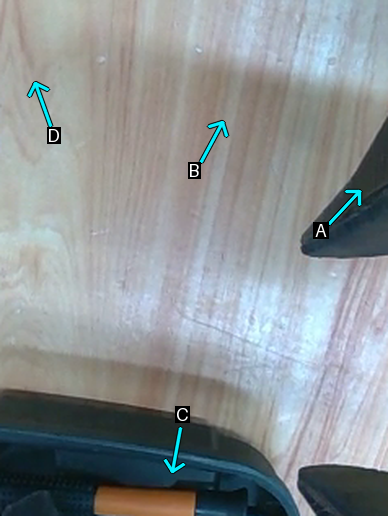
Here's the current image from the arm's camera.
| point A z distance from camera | 11 cm |
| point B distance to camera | 20 cm |
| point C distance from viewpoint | 20 cm |
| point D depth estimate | 20 cm |
